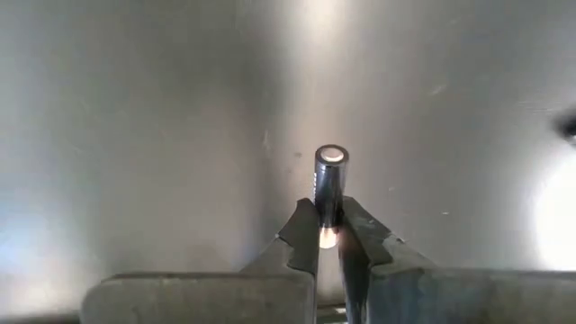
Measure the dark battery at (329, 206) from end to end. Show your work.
Actual span ~ 3.4 cm
Endpoints: (327, 248), (332, 144)
Apparent span = sqrt((332 - 327)**2 + (248 - 144)**2) = 104 px
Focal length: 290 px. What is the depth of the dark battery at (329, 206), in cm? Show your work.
Distance = focal length * actual span / apparent span = 290 * 3.4 / 104 = 9.5 cm
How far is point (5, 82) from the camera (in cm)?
14.9
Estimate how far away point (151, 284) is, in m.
0.036
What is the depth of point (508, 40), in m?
0.179
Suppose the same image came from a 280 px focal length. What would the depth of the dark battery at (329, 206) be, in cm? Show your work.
Distance = focal length * actual span / apparent span = 280 * 3.4 / 104 = 9.2 cm
